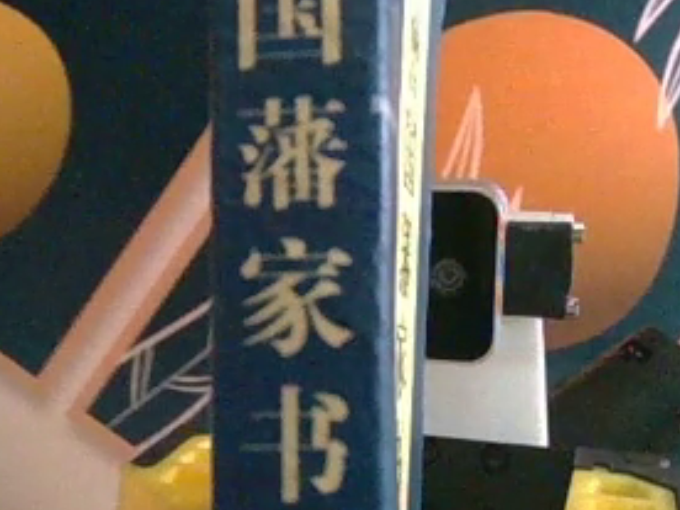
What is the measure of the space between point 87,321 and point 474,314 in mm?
499

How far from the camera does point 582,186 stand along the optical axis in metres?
0.676

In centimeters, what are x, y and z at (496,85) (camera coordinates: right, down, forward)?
(10.4, -11.3, 67.0)

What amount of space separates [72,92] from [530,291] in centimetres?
51.6

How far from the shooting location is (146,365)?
685 mm

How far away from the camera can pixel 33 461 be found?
2.241 feet

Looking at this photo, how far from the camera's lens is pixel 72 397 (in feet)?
2.244

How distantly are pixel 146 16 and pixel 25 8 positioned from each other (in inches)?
3.31

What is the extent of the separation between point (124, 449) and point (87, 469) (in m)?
0.030

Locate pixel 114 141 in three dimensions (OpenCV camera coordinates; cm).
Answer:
(-15.7, -7.8, 67.8)

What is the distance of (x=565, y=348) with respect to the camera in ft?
2.240

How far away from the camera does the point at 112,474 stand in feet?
2.253

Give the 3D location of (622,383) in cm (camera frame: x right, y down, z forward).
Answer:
(8.6, 4.0, 30.1)

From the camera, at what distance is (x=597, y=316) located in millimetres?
682

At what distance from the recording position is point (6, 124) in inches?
26.65

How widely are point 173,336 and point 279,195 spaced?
643mm

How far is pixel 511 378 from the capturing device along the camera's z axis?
23.4cm
